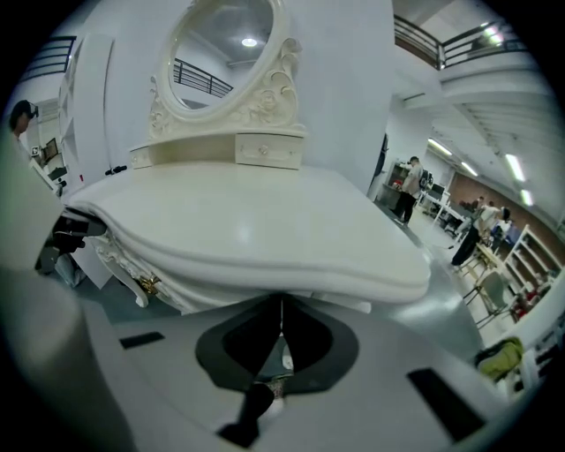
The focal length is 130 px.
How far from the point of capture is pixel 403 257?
7.8 cm

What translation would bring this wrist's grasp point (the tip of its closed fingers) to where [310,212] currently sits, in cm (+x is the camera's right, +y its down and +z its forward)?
(3.2, -6.9, 2.2)

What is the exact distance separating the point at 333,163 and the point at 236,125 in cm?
35.3

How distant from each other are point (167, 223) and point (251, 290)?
9.8 cm

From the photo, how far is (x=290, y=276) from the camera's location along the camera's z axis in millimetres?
69

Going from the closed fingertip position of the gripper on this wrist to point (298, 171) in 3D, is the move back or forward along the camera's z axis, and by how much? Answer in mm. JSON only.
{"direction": "forward", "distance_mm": 189}

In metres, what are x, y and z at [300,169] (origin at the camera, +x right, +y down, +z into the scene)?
(0.041, -0.152, 0.325)

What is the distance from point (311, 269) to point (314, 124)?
470mm

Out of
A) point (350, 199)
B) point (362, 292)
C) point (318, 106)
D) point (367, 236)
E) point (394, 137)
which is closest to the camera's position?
point (362, 292)

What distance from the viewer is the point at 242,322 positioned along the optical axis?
6.0 cm

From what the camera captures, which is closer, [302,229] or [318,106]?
[302,229]

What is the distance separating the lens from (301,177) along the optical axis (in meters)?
0.24

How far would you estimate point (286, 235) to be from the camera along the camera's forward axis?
10.3 cm

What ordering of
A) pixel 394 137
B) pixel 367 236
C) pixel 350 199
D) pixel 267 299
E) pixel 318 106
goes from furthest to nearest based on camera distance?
pixel 394 137
pixel 318 106
pixel 350 199
pixel 367 236
pixel 267 299

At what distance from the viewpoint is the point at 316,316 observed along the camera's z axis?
67 millimetres

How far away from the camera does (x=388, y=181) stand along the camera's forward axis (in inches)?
104.05

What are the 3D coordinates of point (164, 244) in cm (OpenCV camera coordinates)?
(-7.6, 1.0, 6.7)

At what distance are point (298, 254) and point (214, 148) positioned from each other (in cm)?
48.9

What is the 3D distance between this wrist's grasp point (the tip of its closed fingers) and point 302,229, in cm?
5.6

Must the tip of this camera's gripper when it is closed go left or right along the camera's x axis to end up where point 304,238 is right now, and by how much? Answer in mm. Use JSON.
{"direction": "right", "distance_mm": 22}

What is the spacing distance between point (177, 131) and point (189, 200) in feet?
1.70

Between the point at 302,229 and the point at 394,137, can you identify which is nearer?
the point at 302,229

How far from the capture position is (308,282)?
7.0cm

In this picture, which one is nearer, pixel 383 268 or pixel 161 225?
pixel 383 268

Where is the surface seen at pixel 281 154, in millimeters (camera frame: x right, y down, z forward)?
(-9, -174, 289)

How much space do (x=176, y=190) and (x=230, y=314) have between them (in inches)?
6.86

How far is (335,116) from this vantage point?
0.34m
